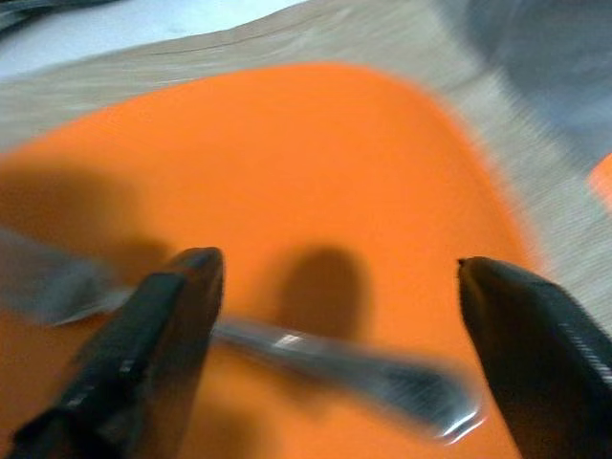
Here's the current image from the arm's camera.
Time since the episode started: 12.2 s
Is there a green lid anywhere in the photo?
No, there isn't.
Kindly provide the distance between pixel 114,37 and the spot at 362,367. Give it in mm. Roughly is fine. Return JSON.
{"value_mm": 253}
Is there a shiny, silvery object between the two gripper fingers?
Yes, there is.
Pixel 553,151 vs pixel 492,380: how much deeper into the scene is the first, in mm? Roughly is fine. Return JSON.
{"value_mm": 92}
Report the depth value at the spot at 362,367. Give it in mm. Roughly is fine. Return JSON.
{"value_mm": 120}
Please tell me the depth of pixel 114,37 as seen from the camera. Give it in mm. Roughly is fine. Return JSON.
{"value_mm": 244}
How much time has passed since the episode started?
12.2 s
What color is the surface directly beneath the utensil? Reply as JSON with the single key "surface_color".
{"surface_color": "orange"}
